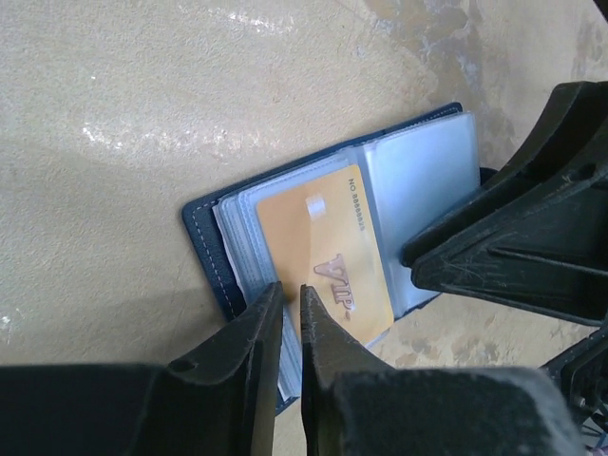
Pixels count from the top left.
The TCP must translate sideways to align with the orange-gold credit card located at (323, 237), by 1.4 centimetres right.
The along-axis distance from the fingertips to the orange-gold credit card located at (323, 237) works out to 2.7 centimetres.
